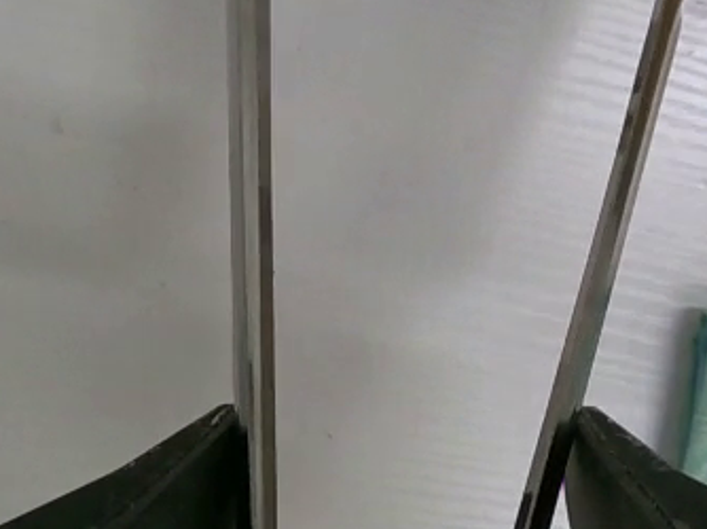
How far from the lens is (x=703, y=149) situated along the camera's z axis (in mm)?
196

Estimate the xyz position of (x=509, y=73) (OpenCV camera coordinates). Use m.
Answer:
(0.037, -0.045, 0.198)

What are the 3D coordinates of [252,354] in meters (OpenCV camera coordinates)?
(-0.025, 0.023, 0.211)

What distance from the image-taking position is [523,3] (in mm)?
195

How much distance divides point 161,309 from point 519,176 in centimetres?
9.4

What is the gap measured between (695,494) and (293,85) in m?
0.140

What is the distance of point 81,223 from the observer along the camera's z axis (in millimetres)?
211

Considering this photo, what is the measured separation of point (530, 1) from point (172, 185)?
0.096 m

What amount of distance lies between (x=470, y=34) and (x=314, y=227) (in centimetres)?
5.9

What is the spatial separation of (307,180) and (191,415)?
67 millimetres

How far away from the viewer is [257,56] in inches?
7.96

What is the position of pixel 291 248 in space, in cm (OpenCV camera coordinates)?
(-1.5, -0.4, 20.7)

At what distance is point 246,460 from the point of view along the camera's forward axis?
0.143 meters

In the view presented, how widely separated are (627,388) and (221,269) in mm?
107

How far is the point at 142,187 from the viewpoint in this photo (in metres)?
0.208

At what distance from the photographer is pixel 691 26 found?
19.3 cm

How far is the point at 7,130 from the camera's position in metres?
0.209

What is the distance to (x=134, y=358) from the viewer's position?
0.214 m
